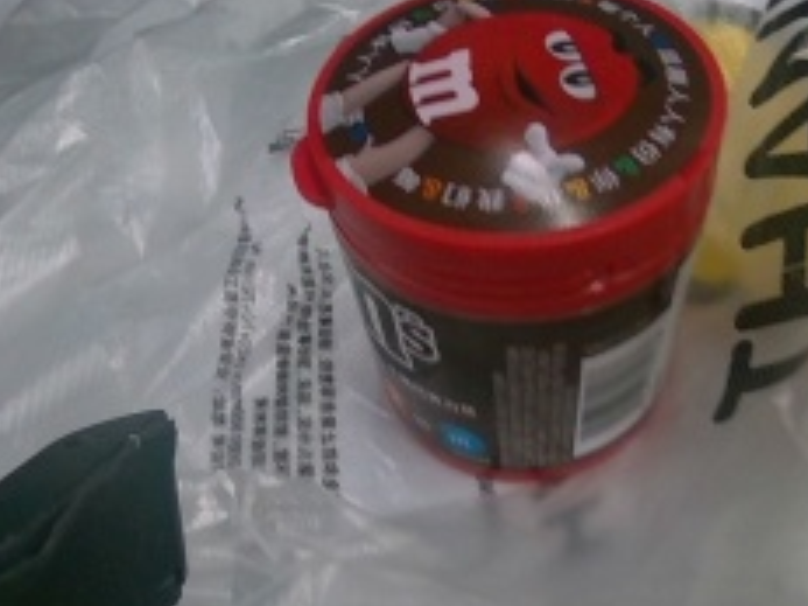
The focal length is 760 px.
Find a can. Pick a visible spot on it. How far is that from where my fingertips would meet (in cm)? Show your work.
Where the fingertips would meet: pixel (541, 435), depth: about 11.2 cm
Can: pixel (505, 152), depth: about 10.6 cm
Forward = object depth - fingertip depth = 10.6 - 11.2 = -0.6 cm
Right of the fingertips: about -0.5 cm
Down from the fingertips: about -4.0 cm
Distance = sqrt(forward^2 + right^2 + down^2) = sqrt((-0.6)^2 + (-0.5)^2 + (-4.0)^2) = 4.1 cm
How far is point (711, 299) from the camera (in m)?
0.162
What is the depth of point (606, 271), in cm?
10.8
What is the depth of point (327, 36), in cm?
19.1
